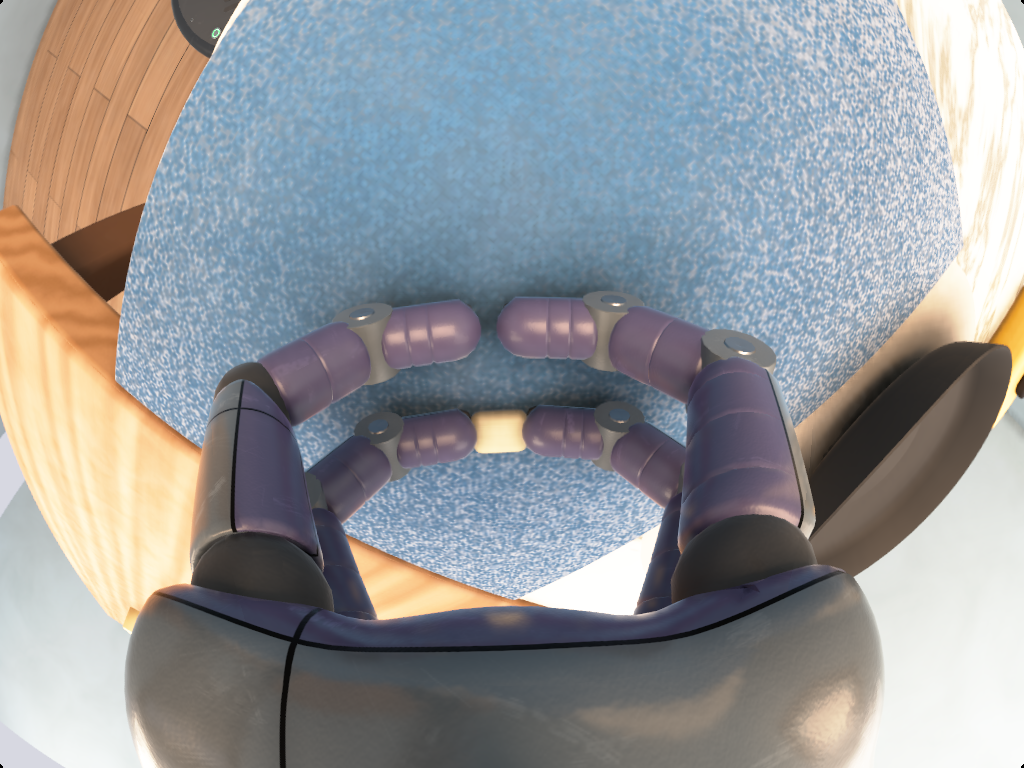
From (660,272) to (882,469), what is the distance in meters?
0.297

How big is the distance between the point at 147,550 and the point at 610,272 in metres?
0.437

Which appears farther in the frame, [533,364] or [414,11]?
[533,364]

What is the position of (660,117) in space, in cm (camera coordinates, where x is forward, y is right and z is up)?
(9.0, 4.5, 8.0)

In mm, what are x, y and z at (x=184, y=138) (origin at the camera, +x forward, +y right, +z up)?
(77, -111, 83)

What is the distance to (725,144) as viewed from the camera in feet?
0.307

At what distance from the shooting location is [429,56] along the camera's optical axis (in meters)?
0.078

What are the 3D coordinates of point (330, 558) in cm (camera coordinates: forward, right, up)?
(8.7, -4.8, -4.6)

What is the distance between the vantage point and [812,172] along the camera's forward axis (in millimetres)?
96

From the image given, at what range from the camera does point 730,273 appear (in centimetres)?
12.0

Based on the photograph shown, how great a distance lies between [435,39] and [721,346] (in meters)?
0.113

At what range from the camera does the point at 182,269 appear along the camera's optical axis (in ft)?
0.340

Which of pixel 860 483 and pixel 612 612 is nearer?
pixel 860 483

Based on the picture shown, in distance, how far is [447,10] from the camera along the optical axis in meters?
0.069

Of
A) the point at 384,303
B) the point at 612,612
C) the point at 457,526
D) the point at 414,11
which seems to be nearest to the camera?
the point at 414,11

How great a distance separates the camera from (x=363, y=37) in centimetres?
7.1

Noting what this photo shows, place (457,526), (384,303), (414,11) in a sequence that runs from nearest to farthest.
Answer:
1. (414,11)
2. (384,303)
3. (457,526)

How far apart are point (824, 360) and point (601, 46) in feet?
0.549

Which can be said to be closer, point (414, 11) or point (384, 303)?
point (414, 11)

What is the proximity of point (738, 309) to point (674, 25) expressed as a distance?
4.11 inches

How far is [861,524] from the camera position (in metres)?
0.240

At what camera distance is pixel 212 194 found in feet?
0.299

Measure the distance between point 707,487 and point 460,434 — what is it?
96 millimetres
